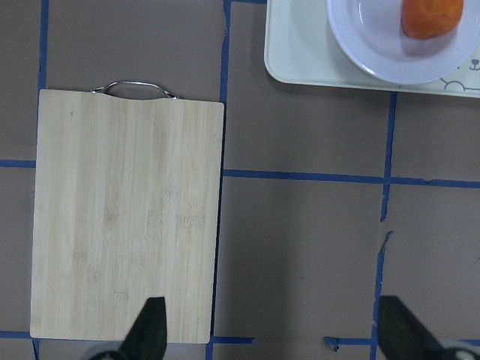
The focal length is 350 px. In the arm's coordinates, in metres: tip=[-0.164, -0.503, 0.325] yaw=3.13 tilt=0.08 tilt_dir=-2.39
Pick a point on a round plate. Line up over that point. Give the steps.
Round plate: at (367, 30)
Where the gripper would land: (236, 211)
Gap right in the image ~ 0.185 m
Gap up in the image ~ 0.250 m
Image right, in the arm's axes = (cos(yaw), sin(yaw)) = (cos(3.13), sin(3.13)) = (-1.000, 0.012)
Image up, in the arm's axes = (-sin(yaw), cos(yaw)) = (-0.012, -1.000)
Move = gap right * image right + gap up * image up = 0.185 * (-1.000, 0.012) + 0.250 * (-0.012, -1.000) = (-0.188, -0.248) m
New position = tip + move = (-0.164, -0.503) + (-0.188, -0.248) = (-0.352, -0.751) m
Distance to move = sqrt((-0.188)**2 + (-0.248)**2) = 0.311 m
Lined up before moving (within 0.02 m)? 0.311 >= 0.02, so no
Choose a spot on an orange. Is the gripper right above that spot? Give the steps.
Orange: at (427, 19)
Where the gripper would land: (236, 211)
Gap right in the image ~ 0.238 m
Gap up in the image ~ 0.245 m
Image right, in the arm's axes = (cos(yaw), sin(yaw)) = (cos(3.13), sin(3.13)) = (-1.000, 0.012)
Image up, in the arm's axes = (-sin(yaw), cos(yaw)) = (-0.012, -1.000)
Move = gap right * image right + gap up * image up = 0.238 * (-1.000, 0.012) + 0.245 * (-0.012, -1.000) = (-0.241, -0.242) m
New position = tip + move = (-0.164, -0.503) + (-0.241, -0.242) = (-0.405, -0.745) m
Distance to move = sqrt((-0.241)**2 + (-0.242)**2) = 0.342 m
Lined up (within 0.02 m)? 0.342 >= 0.02, so no
